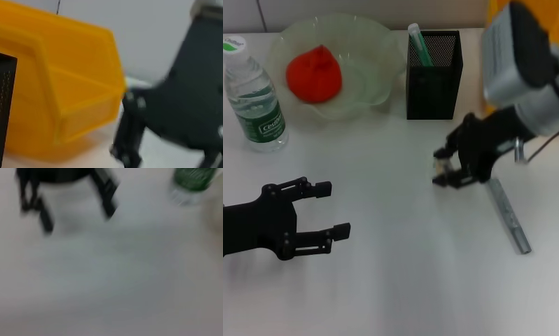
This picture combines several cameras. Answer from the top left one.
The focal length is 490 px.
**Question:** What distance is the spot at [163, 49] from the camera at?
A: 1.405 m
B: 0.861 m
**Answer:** B: 0.861 m

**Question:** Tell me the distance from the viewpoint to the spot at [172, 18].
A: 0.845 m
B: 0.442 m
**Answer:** A: 0.845 m

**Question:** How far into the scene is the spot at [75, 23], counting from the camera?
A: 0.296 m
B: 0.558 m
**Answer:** B: 0.558 m

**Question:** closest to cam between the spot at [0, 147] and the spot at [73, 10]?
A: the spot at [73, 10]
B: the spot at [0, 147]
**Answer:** B: the spot at [0, 147]

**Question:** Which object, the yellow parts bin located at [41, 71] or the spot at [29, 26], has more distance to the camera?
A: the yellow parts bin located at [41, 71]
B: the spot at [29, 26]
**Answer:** B: the spot at [29, 26]

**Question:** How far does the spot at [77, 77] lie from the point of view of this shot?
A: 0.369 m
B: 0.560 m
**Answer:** B: 0.560 m

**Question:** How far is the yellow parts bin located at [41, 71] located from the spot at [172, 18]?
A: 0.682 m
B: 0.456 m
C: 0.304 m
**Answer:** B: 0.456 m

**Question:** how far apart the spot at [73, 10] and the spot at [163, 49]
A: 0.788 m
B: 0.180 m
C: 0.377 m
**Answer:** B: 0.180 m

